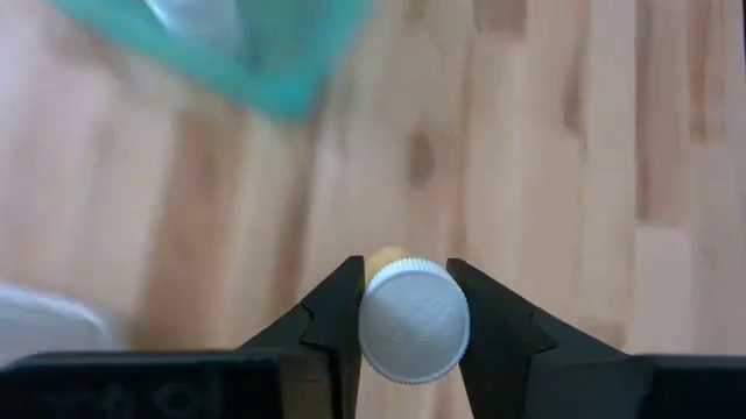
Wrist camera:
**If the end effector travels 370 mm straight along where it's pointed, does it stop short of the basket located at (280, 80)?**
No.

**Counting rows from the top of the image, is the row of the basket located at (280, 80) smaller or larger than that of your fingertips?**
Smaller.

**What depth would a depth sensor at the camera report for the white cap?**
83 mm.

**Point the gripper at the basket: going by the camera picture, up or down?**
Up.

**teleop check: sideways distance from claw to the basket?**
Left: 78 mm.

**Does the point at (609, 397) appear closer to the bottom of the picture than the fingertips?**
Yes.

